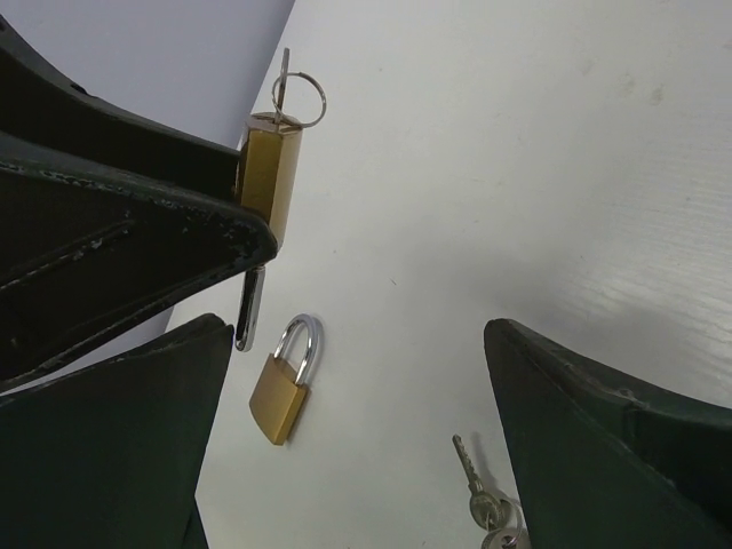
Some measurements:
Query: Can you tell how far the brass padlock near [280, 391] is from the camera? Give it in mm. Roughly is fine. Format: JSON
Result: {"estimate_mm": 362}
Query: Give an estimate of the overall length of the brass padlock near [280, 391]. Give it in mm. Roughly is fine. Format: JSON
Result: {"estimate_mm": 102}
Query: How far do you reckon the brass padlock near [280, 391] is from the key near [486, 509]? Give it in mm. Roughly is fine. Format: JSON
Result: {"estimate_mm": 199}
